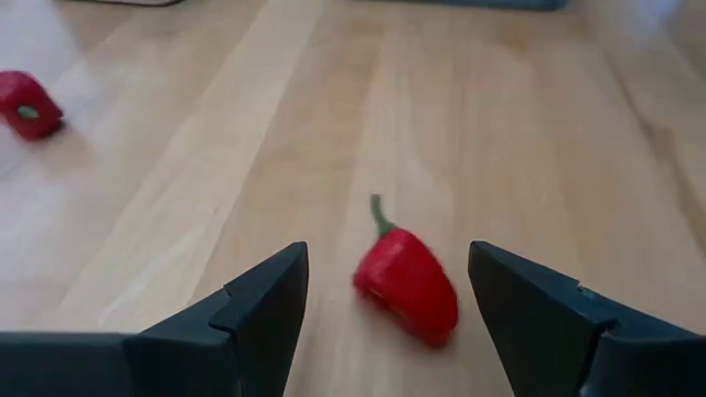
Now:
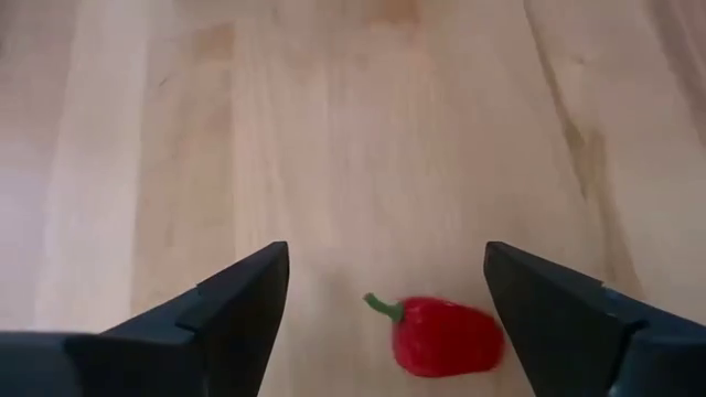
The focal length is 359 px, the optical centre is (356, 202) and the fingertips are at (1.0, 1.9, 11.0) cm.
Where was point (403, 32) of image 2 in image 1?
[512, 54]
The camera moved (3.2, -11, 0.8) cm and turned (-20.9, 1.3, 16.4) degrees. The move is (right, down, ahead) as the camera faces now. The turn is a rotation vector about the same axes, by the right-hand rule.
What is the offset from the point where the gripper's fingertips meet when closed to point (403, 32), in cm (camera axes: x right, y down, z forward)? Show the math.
Same point in image 1: (512, 54)
Lens distortion: small
With the camera's turn undone = (512, 54) rotated by (20.9, -1.3, -16.4) degrees = (463, -187)
Disparity in y = -187 - 32 = -219 px
Pixels from centre = -187 - 202 = -389 px
Depth = (focal length * move down - pixels from centre * move ahead) / disparity = (359 * (-11) - (-389) * 0.8) / (-219) = (-3949 - (-311.2)) / (-219) = -3637.8 / (-219) = 16.6 cm
Right of the camera = (x - centre x) * depth / focal length = (403 - 356) * 16.6 / 359 = 2.2 cm
Down from the camera = (y - centre y) * depth / focal length = (32 - 202) * 16.6 / 359 = -7.9 cm
Offset = (right, down, depth) - fingertips = (2.2, -7.9, 16.6) - (1.0, 1.9, 11.0) = (1.2, -9.8, 5.6) cm
If I closed now, would that point be between the fingertips? no
